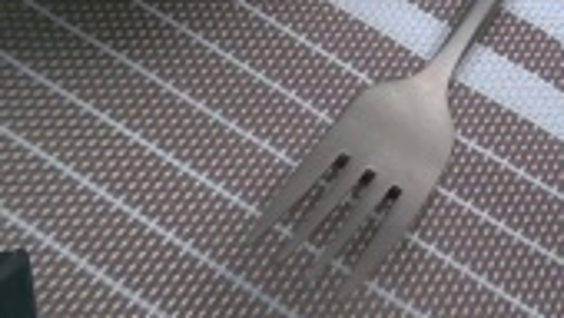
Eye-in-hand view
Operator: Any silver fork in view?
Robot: yes
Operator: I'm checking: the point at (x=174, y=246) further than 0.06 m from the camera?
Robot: yes
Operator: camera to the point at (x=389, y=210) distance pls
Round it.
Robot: roughly 0.14 m
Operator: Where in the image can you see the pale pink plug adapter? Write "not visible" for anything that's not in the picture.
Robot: not visible
